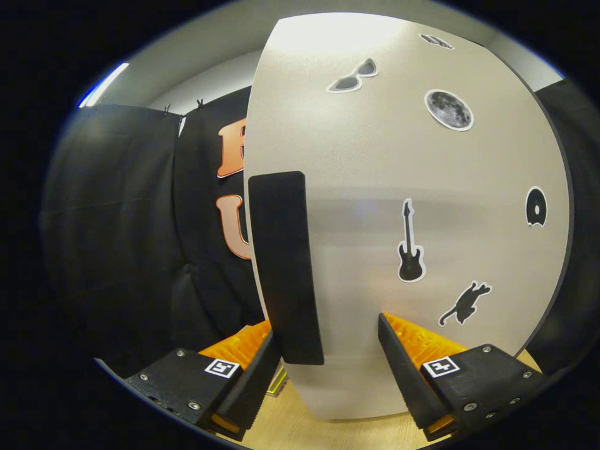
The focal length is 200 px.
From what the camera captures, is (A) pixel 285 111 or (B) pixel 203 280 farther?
(B) pixel 203 280

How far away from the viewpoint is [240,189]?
95.8 cm

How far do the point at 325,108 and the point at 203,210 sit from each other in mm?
1092

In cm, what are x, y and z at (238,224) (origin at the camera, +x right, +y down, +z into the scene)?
(-30.5, -0.7, 98.0)

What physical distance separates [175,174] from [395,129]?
1.396 m

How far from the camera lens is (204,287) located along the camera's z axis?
3.655ft

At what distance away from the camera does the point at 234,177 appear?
3.180ft

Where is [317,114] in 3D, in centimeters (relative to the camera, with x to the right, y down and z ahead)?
(1.0, -10.0, 14.0)

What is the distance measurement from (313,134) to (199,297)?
1.317m

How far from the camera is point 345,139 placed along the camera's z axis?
0.448 feet

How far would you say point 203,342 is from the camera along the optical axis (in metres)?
1.048

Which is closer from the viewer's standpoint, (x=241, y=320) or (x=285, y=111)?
(x=285, y=111)

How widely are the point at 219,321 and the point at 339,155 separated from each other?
1.353 meters

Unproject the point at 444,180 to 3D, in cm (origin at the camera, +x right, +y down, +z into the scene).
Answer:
(10.5, -4.0, 12.2)

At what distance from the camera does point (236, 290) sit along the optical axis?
41.07 inches

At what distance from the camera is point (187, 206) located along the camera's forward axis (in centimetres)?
111.3

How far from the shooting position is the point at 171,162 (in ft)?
3.641

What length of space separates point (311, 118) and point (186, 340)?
1.506 meters

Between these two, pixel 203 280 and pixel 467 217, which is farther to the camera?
pixel 203 280

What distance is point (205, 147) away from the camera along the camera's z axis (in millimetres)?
1047

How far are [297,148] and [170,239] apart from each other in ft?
4.084
